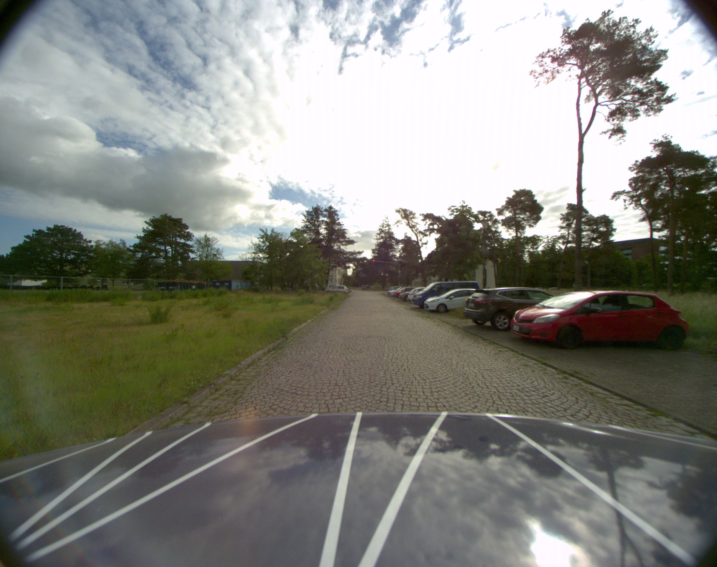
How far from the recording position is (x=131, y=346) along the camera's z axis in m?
6.27

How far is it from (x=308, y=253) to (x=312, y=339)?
3492 centimetres

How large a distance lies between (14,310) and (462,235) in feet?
174

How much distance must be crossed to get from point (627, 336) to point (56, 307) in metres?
26.7

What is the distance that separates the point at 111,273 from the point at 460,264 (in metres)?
82.9

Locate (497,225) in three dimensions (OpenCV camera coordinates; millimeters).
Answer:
(34202, -15159, 62515)

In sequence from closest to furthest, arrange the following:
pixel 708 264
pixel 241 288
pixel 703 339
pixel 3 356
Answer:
pixel 3 356 < pixel 703 339 < pixel 241 288 < pixel 708 264

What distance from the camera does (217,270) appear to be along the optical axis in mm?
65813

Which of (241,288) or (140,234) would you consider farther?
(140,234)

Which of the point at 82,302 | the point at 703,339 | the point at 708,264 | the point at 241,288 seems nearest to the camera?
the point at 703,339

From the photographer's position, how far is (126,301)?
1545 centimetres

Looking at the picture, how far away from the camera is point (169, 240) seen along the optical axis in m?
59.6

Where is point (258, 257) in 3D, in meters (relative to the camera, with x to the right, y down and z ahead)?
(-15.13, -4.27, 37.46)

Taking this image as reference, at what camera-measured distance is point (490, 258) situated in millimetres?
76308

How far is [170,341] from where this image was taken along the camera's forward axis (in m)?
6.45

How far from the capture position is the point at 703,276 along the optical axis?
2689 inches

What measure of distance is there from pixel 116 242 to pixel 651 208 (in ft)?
354

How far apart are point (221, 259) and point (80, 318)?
61577 mm

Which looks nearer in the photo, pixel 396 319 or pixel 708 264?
pixel 396 319

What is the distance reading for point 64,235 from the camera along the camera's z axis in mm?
66496

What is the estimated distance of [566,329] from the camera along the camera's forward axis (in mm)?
6325

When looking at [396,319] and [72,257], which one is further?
[72,257]

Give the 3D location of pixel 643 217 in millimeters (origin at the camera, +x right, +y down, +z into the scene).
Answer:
(41712, -10100, 37056)
